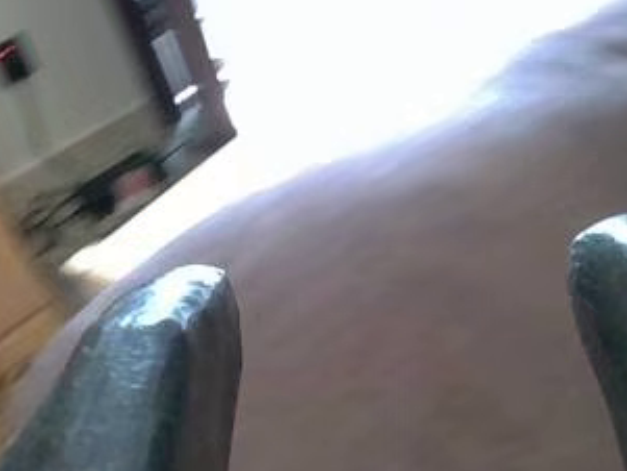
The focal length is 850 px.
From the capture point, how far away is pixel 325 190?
0.493 meters

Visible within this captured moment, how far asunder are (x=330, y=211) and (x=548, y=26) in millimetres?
281

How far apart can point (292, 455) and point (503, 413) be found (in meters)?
0.105

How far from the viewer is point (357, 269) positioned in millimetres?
435

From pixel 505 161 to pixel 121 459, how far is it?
0.449 meters

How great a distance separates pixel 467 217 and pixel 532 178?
5.1 centimetres

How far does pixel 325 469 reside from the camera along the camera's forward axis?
375 mm

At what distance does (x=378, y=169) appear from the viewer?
19.59 inches

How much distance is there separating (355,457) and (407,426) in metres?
0.029

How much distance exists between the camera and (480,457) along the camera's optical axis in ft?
1.276

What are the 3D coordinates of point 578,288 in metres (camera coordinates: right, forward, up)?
(0.032, 0.102, -0.007)

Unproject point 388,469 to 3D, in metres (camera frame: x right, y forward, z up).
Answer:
(0.034, 0.378, -0.108)

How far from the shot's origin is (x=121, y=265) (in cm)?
93.8

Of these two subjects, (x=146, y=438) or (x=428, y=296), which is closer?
(x=146, y=438)

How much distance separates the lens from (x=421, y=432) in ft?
1.272

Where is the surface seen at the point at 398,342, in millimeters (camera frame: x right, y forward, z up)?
(41, 409, -53)

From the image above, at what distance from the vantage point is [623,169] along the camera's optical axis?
488 millimetres

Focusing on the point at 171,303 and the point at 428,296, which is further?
the point at 428,296

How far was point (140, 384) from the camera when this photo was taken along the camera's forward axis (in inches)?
2.60

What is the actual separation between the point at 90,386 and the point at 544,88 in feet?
1.693
